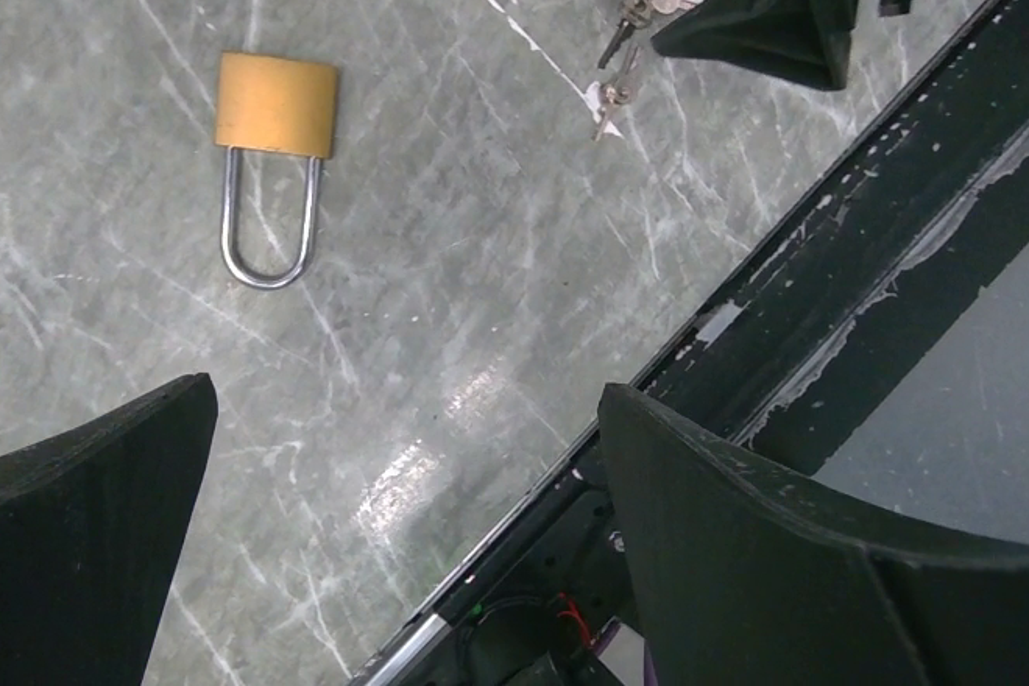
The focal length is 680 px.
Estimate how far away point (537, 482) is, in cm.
38.9
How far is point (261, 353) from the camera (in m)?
0.359
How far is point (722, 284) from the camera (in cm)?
39.4
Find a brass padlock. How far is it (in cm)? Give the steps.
Pixel: (276, 92)
Edges: (258, 287), (281, 57)
Span in the image = sqrt((281 - 258)**2 + (287 - 57)**2) = 231 px
True span ~ 11.4 cm
Depth = focal length * true span / span in the image = 680 * 11.4 / 231 = 33.6 cm
